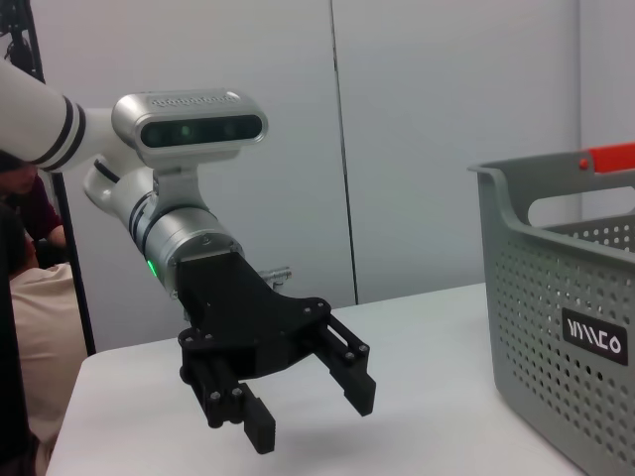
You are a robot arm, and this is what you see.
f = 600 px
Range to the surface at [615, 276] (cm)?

Roughly 31.3 cm.

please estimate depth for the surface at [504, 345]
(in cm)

Roughly 44.0 cm.

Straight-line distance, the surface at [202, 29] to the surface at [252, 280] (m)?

Roughly 0.490 m.

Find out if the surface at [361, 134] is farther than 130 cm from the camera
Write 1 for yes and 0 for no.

0

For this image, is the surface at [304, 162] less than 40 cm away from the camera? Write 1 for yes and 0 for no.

0

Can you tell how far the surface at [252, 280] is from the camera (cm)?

Roughly 41.2 cm.

